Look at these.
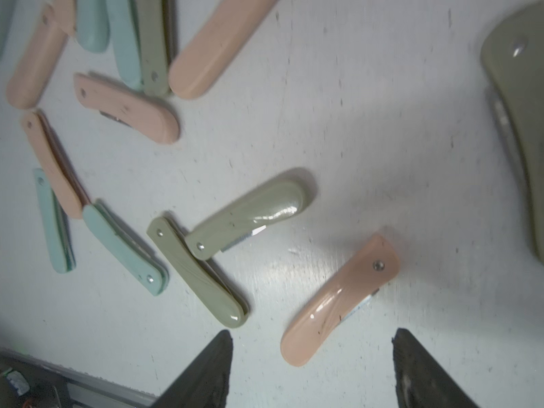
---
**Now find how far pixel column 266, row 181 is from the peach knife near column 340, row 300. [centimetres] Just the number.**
7.5

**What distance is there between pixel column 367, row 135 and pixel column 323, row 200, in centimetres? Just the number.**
3.8

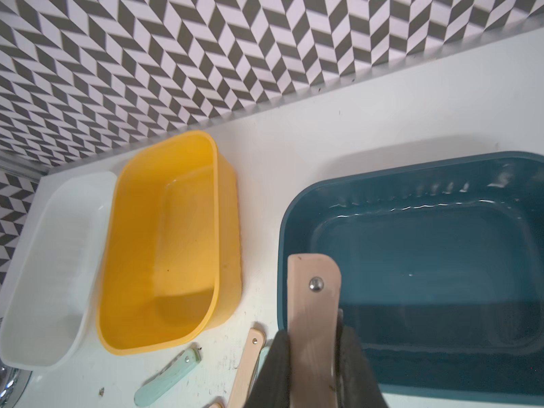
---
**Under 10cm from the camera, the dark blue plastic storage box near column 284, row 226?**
no

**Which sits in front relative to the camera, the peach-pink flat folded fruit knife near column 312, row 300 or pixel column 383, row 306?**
peach-pink flat folded fruit knife near column 312, row 300

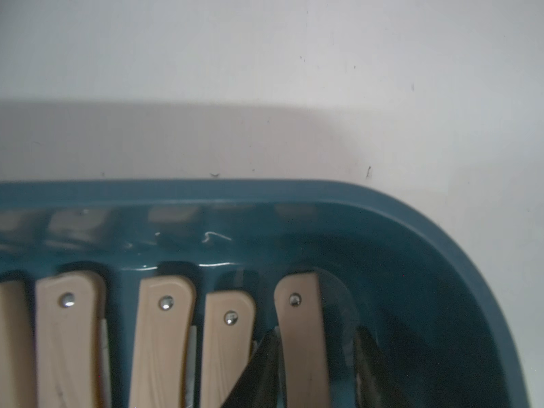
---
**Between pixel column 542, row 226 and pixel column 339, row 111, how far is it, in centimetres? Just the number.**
14.7

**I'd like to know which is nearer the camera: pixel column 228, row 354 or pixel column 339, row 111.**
pixel column 228, row 354

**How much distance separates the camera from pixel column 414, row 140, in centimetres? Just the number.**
13.4

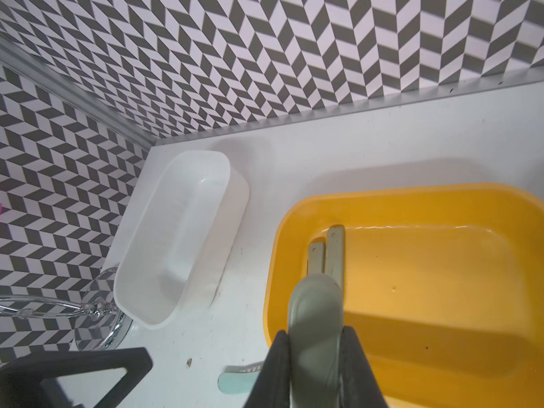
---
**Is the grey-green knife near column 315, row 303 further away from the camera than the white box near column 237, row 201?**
no

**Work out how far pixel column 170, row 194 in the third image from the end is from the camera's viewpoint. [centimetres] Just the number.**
38.7

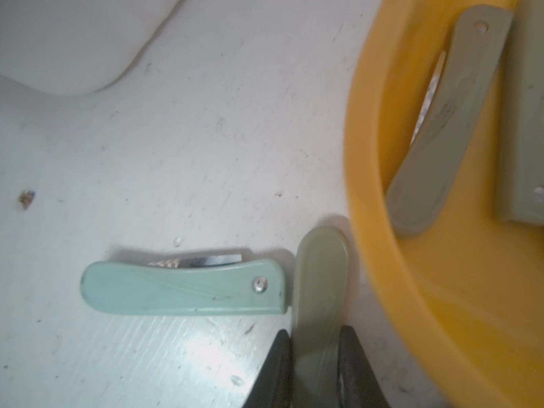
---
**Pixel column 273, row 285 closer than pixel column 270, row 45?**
yes

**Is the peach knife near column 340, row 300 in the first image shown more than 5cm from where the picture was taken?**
yes

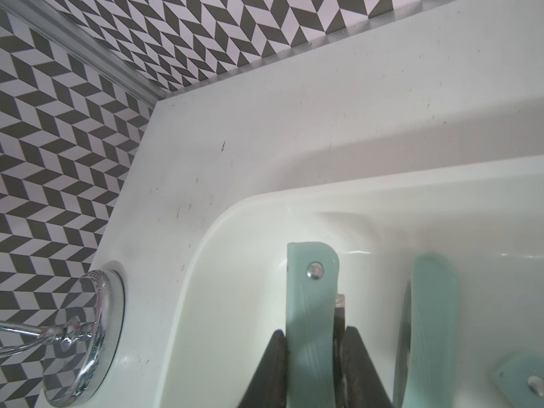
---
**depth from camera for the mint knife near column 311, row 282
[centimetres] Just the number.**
8.8

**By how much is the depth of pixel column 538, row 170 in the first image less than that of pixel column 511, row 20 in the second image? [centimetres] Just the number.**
18.3

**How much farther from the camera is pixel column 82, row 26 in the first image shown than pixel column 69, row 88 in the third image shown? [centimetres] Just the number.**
4.6

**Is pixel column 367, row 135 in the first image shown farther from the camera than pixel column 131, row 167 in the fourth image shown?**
no

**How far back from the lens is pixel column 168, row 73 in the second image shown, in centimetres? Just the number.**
36.7

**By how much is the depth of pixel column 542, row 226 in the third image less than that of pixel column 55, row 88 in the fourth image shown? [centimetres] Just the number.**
37.8

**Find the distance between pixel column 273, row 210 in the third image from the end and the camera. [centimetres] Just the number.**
34.7

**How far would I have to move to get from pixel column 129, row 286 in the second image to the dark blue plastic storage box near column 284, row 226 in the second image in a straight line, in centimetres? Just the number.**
23.7

